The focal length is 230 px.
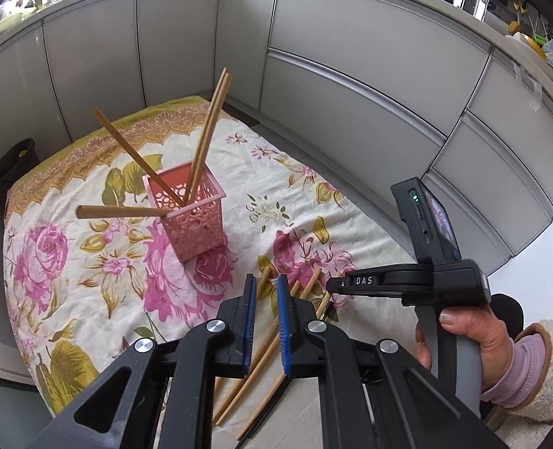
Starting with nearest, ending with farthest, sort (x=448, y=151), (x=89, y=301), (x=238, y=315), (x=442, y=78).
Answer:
(x=238, y=315) < (x=89, y=301) < (x=442, y=78) < (x=448, y=151)

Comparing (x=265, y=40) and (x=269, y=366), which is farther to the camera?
(x=265, y=40)

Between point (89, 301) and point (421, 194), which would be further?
point (89, 301)

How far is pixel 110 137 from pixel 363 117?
0.734m

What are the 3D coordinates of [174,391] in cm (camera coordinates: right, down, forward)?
(-2.5, 4.2, 4.3)

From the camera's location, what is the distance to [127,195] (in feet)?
1.115

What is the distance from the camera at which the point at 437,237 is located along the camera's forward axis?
144mm

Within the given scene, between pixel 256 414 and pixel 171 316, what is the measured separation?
0.154 meters

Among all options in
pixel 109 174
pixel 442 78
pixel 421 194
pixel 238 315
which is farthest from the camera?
pixel 442 78

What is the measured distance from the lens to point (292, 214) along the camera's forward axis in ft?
1.206

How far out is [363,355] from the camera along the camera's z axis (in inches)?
2.61

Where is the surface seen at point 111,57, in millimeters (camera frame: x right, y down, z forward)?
(-674, -701, 583)

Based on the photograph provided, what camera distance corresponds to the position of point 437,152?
0.538m

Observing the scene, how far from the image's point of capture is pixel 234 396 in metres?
0.203

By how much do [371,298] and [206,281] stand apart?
22.7 centimetres

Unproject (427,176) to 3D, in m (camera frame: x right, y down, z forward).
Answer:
(0.472, -0.148, 0.601)

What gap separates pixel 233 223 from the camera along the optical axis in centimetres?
34.2

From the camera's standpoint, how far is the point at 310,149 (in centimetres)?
94.4

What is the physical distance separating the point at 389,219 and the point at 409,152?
11.95 inches

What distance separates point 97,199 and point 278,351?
1.253ft

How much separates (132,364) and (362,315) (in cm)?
29.4

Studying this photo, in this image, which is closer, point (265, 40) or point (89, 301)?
point (89, 301)

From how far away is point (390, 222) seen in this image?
833 mm
